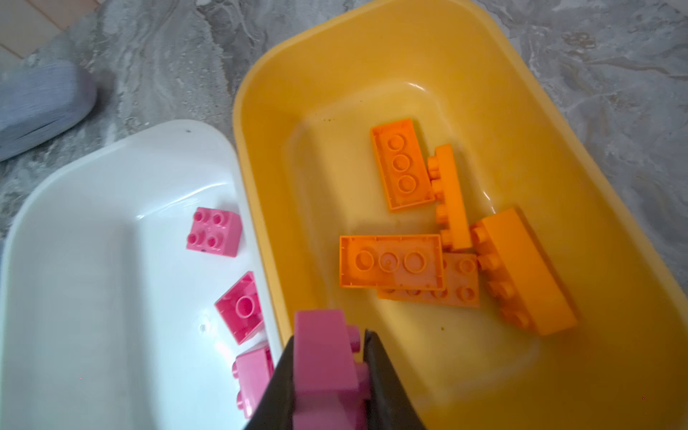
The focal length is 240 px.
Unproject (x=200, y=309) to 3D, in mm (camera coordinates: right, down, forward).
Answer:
(-99, 72, 189)

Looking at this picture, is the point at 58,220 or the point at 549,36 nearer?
the point at 58,220

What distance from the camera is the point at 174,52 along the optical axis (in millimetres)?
264

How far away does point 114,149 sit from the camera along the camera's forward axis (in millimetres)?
158

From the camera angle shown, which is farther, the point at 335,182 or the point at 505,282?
the point at 335,182

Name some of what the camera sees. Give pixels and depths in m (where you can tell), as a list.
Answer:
- yellow tub (558, 111)
- pink studded plastic brick (323, 357): 0.077 m

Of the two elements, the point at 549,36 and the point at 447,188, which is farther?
the point at 549,36

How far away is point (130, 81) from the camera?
0.264m

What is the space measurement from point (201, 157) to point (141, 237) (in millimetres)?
87

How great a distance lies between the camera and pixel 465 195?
0.177 metres

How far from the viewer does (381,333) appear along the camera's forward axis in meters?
0.165

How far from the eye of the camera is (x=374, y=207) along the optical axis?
18.4cm

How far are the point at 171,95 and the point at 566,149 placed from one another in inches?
12.64

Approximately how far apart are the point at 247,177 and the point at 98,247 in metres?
0.154

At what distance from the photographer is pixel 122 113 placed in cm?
25.4

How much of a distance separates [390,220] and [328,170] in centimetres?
6.3

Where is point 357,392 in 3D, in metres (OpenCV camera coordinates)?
(0.009, 0.050, 0.070)

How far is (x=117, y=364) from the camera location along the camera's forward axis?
19.0 centimetres
